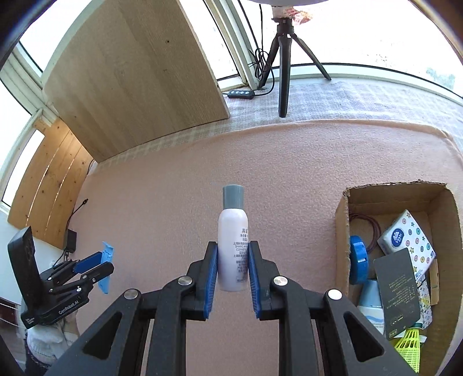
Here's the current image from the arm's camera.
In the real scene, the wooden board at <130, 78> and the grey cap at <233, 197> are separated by 0.38m, point to point.
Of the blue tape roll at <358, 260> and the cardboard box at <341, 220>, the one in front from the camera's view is the blue tape roll.
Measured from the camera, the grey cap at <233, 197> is 0.12m away.
